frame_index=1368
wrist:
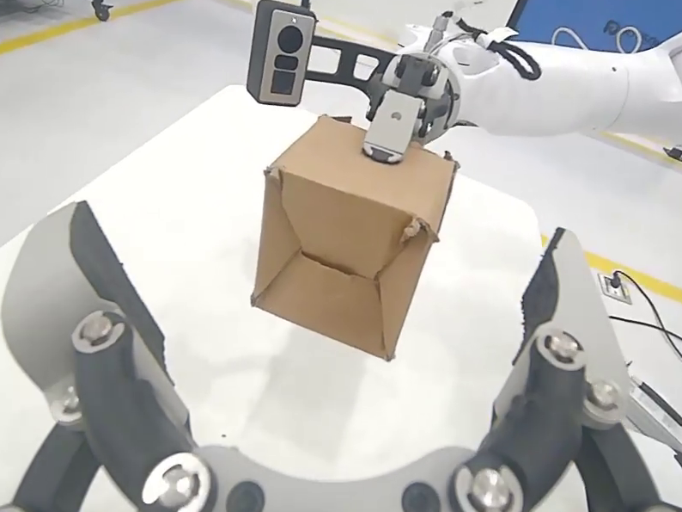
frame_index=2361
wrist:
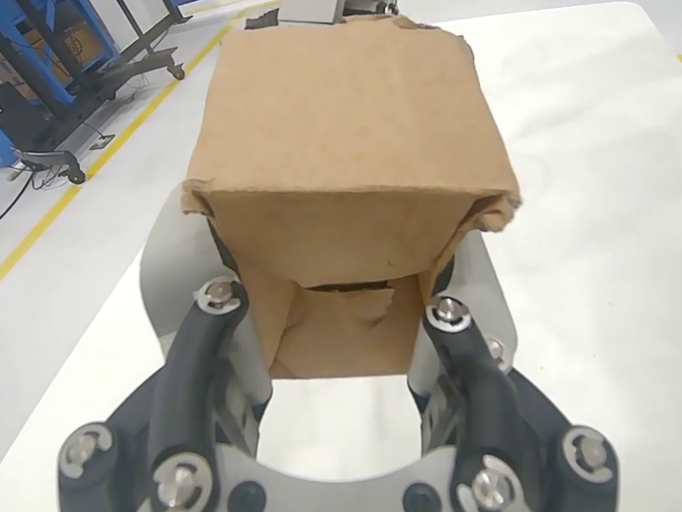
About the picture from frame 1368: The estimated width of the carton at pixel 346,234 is 74 millimetres.
